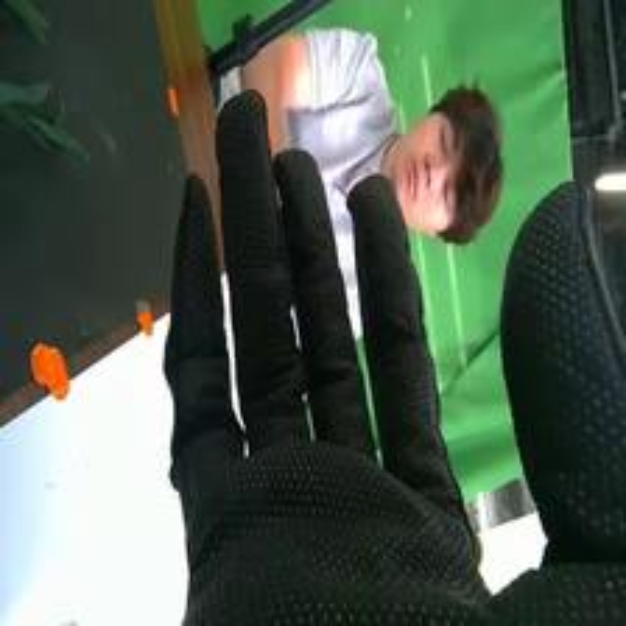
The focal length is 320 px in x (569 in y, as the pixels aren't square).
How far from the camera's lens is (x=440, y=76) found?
3.997 ft

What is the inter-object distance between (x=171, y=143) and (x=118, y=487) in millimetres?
216

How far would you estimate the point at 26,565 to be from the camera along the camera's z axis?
153 millimetres

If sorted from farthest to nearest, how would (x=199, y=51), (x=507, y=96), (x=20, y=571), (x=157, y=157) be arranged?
1. (x=507, y=96)
2. (x=199, y=51)
3. (x=157, y=157)
4. (x=20, y=571)

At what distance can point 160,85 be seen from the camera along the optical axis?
0.341 meters

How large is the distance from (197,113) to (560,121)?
1.334 metres

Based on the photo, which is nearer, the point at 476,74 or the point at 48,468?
the point at 48,468

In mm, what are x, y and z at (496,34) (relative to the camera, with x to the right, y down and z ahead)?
(675, -583, 1175)

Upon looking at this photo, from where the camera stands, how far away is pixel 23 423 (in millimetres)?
161

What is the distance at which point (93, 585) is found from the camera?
0.183 metres

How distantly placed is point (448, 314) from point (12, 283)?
143.5 centimetres

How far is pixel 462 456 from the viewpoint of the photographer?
154.3 centimetres

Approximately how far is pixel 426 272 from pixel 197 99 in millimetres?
1132

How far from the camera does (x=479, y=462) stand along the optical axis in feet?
5.046

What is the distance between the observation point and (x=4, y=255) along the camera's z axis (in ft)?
0.541

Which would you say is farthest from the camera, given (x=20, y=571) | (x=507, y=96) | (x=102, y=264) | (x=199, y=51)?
(x=507, y=96)

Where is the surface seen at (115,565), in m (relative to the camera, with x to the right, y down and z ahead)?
(-0.127, 0.091, 0.199)

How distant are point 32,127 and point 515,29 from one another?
143.0cm

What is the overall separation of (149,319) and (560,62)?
1451 mm

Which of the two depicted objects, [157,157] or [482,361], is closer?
[157,157]

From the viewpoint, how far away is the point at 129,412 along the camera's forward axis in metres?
0.228

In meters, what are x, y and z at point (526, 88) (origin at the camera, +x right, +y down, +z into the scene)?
(0.796, -0.474, 1.181)
